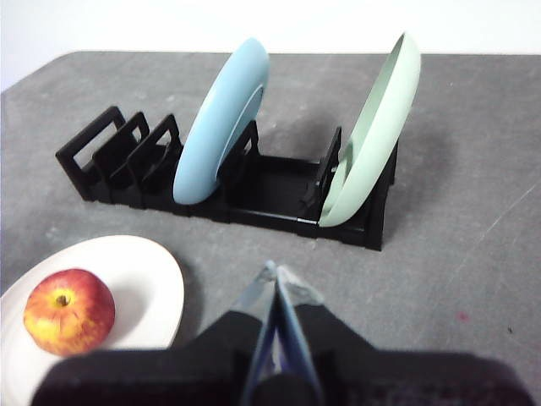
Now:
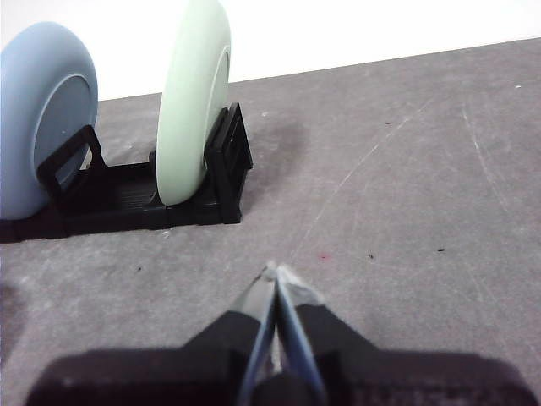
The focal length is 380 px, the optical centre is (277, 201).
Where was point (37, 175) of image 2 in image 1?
[217, 177]
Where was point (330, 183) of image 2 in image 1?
[476, 226]
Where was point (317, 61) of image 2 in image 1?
[475, 43]
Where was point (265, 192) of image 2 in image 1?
[407, 219]
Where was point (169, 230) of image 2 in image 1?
[315, 241]
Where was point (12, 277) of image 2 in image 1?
[188, 255]
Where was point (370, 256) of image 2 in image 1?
[509, 330]
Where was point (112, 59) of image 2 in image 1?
[260, 14]
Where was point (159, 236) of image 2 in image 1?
[306, 245]
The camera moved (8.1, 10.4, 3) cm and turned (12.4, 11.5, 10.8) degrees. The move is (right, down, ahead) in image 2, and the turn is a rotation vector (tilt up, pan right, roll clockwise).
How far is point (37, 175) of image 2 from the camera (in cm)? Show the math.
Same point in image 1: (217, 177)
Lens distortion: small
Corrected for the turn = (217, 177) rotated by (-12.4, -11.5, -10.8) degrees = (138, 281)
Shift in y = 281 - 175 = 106 px
Pixels from centre = 281 - 201 = 80 px
Depth = (focal length * move down - pixels from centre * move ahead) / shift = (380 * 10.4 - 80 * 3) / 106 = (3952 - 240) / 106 = 3712 / 106 = 35.0 cm
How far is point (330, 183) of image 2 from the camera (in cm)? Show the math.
Same point in image 1: (476, 226)
Lens distortion: small
Corrected for the turn = (476, 226) rotated by (-12.4, -11.5, -10.8) degrees = (400, 276)
Shift in y = 276 - 183 = 93 px
Pixels from centre = 276 - 201 = 75 px
Depth = (focal length * move down - pixels from centre * move ahead) / shift = (380 * 10.4 - 75 * 3) / 93 = (3952 - 225) / 93 = 3727 / 93 = 40.1 cm
